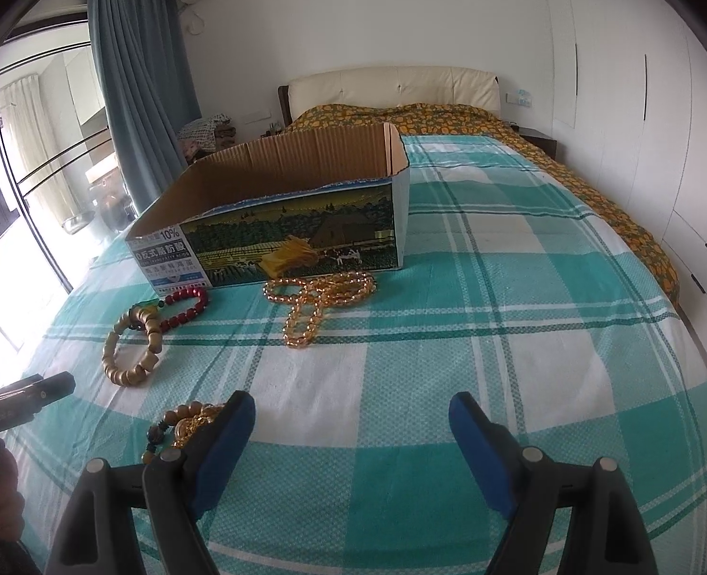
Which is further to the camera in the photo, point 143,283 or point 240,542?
point 143,283

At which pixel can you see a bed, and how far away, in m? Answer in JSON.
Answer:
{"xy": [522, 278], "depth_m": 0.227}

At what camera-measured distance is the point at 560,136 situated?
1.871 m

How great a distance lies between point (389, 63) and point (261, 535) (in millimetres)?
2574

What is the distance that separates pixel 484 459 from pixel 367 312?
0.511 feet

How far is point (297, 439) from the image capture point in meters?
0.152

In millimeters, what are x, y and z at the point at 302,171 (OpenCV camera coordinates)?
(-70, -164, 387)

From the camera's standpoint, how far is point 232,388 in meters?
0.184

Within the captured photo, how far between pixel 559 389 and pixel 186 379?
269mm

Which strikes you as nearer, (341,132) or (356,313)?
(356,313)

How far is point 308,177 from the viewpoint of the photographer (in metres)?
0.394

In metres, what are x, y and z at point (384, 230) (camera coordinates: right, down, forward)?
(0.024, -0.046, 0.231)

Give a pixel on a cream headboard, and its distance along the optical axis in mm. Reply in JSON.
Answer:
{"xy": [394, 86], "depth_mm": 1806}

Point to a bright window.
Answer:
[12,174]

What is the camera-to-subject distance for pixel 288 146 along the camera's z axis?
0.362 meters

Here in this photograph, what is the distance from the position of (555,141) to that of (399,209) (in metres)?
2.516

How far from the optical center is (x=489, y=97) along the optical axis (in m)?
1.793

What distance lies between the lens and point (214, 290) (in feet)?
0.898

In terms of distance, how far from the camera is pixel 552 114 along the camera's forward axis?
187.6 cm

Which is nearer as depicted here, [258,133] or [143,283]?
[143,283]
